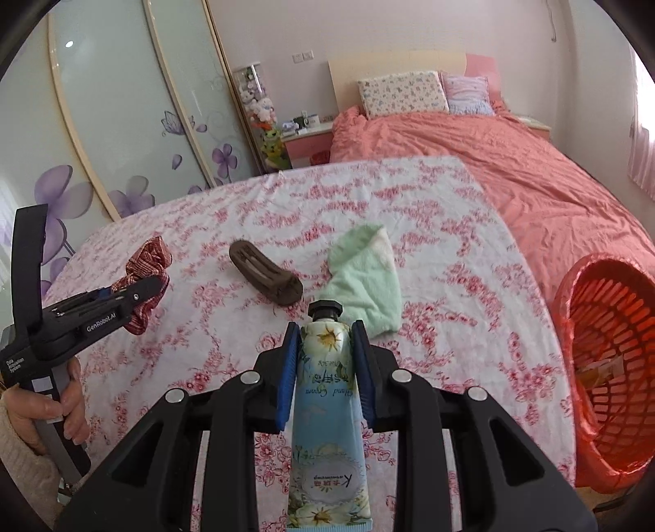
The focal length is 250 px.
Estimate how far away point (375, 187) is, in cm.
33.1
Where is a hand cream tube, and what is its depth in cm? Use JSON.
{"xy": [342, 473], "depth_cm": 6.6}
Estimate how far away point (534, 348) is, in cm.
13.1
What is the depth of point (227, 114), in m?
1.71
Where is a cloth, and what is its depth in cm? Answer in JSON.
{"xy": [364, 283], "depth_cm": 19.0}
